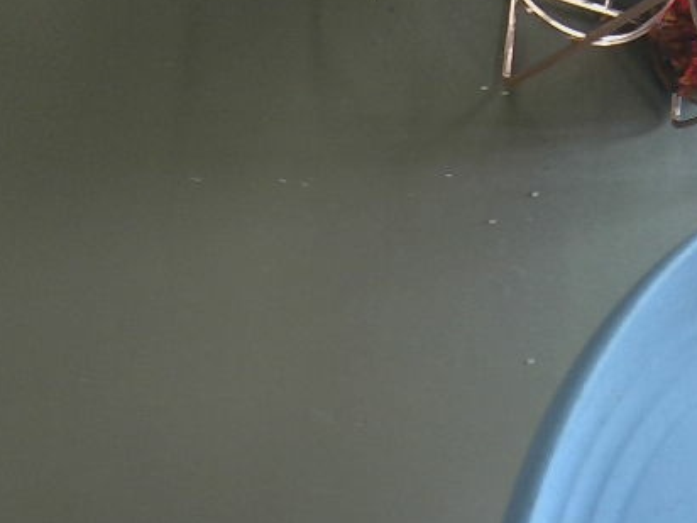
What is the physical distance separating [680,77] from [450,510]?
0.701 feet

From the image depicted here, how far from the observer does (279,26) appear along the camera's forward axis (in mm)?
311

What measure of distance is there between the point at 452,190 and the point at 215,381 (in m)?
0.122

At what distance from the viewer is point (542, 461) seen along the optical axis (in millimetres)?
169

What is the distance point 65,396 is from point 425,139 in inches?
6.58

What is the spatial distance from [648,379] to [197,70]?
0.651 ft

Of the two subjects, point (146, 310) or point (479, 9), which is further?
point (479, 9)

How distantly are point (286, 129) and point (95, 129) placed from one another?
6.8 centimetres

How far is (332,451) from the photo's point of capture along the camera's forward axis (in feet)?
0.995

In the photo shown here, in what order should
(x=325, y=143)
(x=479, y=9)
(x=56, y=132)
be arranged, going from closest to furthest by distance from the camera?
(x=56, y=132) < (x=325, y=143) < (x=479, y=9)

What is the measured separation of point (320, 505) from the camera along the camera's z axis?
301 millimetres

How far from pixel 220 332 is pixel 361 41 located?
0.420 ft

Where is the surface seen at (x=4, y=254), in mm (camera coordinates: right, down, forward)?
(-116, -2, 279)

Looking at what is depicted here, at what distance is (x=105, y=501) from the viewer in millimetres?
280

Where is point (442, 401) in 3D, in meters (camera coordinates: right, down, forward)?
(0.038, 0.057, 0.317)

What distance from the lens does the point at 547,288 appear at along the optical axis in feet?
1.099

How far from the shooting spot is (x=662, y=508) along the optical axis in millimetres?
193

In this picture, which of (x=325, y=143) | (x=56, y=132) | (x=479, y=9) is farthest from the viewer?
(x=479, y=9)

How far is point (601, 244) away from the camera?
0.344 meters

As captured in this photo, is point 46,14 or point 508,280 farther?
point 508,280

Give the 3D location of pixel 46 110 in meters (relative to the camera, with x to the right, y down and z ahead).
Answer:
(-0.104, -0.052, 0.286)

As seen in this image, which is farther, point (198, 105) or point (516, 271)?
point (516, 271)

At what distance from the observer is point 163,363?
0.948ft
